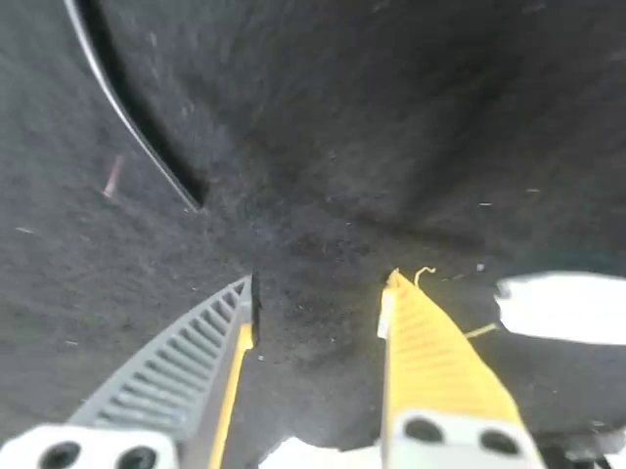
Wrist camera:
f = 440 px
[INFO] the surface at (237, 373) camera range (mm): 106
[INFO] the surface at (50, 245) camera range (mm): 134
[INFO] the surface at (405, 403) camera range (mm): 82
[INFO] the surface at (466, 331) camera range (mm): 182
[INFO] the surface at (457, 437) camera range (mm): 72
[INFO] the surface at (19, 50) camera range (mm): 96
